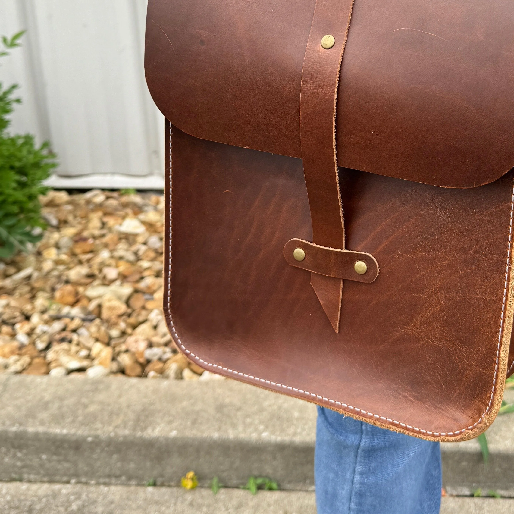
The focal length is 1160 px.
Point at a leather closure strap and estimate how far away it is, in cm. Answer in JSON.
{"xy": [326, 95], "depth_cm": 67.3}
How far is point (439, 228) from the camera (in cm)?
67.7
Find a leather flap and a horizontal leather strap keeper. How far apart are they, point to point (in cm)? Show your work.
Leather flap: pixel (393, 55), depth ≈ 66.1 cm
Horizontal leather strap keeper: pixel (331, 261), depth ≈ 70.3 cm
Gap in the image plane ≈ 12.7 cm
Depth gap = 70.3 − 66.1 = 4.2 cm
Straight-line distance = √(gap in the image plane² + depth gap²) = √(12.7² + 4.2²) = 13.4 cm
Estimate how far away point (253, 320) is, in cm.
74.9
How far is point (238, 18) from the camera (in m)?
0.711
